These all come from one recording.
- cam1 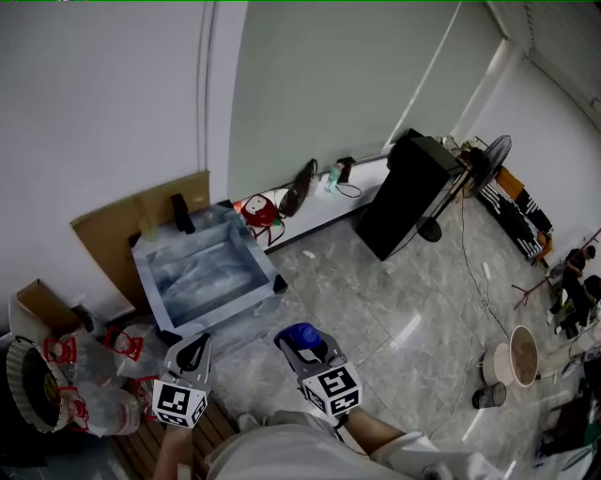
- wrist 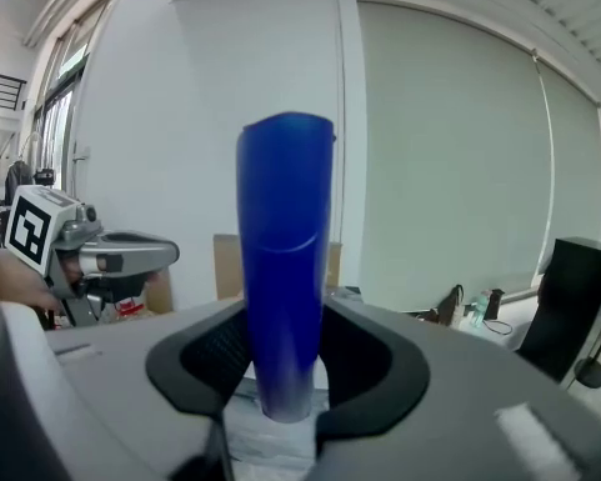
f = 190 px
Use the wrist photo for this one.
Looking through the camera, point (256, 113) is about 74 cm away.
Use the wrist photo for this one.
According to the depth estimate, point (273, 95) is 71 cm from the camera.
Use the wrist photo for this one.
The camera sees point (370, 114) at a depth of 86 cm.
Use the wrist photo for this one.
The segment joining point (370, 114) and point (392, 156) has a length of 26 cm.
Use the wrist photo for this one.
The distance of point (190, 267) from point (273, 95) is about 100 cm.
